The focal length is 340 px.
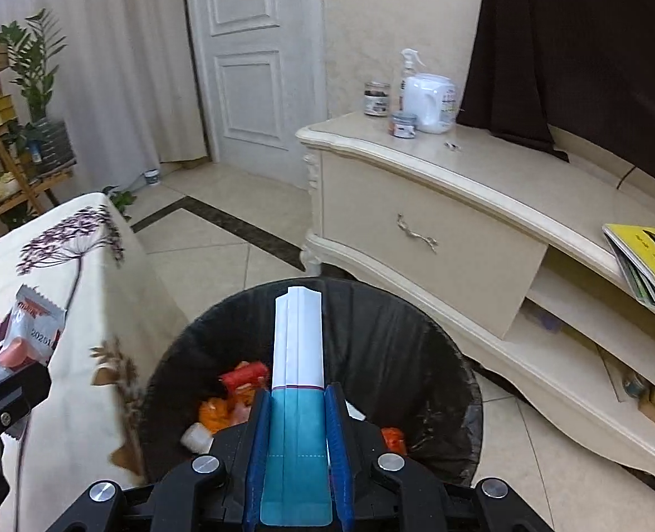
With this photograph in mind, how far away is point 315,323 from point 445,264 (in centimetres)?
69.2

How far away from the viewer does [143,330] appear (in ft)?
1.067

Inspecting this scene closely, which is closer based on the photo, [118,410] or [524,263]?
[118,410]

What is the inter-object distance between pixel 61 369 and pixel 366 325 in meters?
0.261

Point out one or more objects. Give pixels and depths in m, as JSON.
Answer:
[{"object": "cream cabinet", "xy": [432, 252], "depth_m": 0.780}, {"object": "bin", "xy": [404, 330], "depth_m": 0.307}, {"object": "folded packet", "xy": [298, 341], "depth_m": 0.128}]

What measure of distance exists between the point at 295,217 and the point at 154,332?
46.07 inches

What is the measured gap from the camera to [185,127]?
1858mm

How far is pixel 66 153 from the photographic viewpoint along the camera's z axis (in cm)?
93.9

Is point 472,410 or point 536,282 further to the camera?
point 536,282

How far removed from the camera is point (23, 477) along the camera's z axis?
101 millimetres

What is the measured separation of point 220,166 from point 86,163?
2.730 feet

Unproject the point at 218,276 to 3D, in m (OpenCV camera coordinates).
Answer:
(-0.393, 0.031, 1.199)

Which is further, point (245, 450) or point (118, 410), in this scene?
point (118, 410)

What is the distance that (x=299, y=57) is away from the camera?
4.293 feet

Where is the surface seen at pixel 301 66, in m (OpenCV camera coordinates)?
(-0.093, -0.893, 1.335)

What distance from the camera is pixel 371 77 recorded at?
3.938ft

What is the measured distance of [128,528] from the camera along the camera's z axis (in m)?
0.049

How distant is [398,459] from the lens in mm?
72
